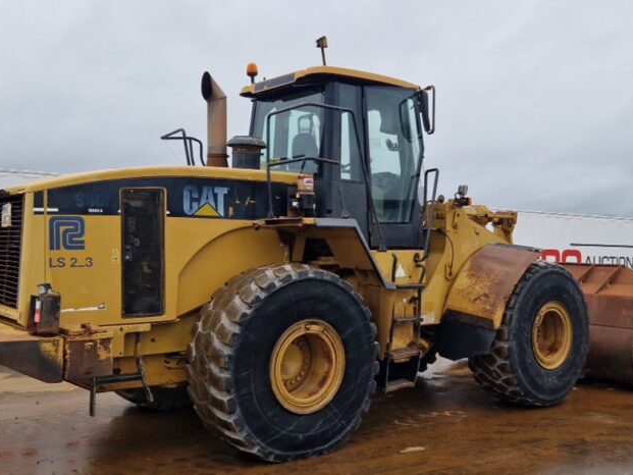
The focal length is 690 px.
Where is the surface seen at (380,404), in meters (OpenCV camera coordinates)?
(0.62, 1.60, 6.60)

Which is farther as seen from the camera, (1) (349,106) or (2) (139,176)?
(1) (349,106)

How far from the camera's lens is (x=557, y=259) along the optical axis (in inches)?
632

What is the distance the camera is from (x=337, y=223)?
5023mm

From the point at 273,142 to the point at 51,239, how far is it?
2.35 metres

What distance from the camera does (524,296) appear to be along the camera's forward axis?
20.6ft

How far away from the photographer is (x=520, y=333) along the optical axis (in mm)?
6205

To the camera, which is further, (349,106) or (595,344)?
(595,344)

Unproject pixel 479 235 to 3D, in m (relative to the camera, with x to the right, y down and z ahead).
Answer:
(1.62, -0.02, 6.80)

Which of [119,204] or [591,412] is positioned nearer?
[119,204]

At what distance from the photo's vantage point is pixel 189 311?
495 cm

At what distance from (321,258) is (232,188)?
1.00 meters

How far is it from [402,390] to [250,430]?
3.12 metres

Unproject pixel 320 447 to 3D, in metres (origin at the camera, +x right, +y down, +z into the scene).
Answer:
(0.03, 1.48, 4.84)

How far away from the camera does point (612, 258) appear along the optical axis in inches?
683

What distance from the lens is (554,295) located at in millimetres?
6598

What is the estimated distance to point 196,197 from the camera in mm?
4926

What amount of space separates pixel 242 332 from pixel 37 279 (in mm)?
1358

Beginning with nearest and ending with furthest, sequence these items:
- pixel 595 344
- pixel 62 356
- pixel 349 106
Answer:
pixel 62 356 → pixel 349 106 → pixel 595 344

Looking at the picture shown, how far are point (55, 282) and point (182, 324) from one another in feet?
3.13

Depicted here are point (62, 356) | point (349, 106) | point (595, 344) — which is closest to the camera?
point (62, 356)

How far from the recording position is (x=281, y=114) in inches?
243

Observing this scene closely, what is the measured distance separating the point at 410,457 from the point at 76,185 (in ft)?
9.80
